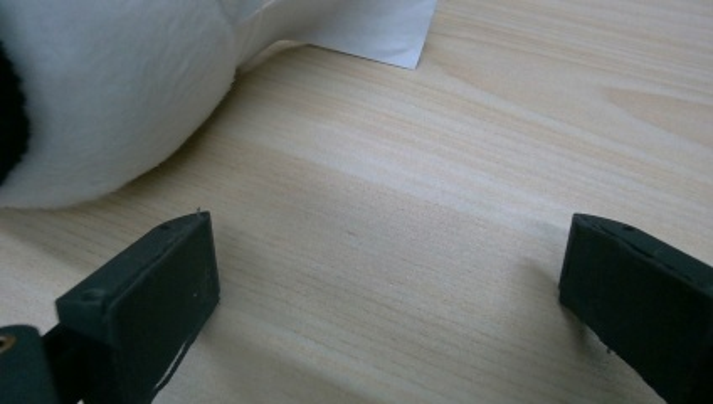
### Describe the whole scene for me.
The camera looks down at a light wood-grain surface between two dark gripper fingers. A white furry item with a black patch sits at the upper left, with a white tag or piece of paper beside it at the top.

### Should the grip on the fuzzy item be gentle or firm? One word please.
Gentle

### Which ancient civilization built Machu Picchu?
The Inca

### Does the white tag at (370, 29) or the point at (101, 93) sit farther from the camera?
That would be the white tag.

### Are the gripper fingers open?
Yes, they're apart.

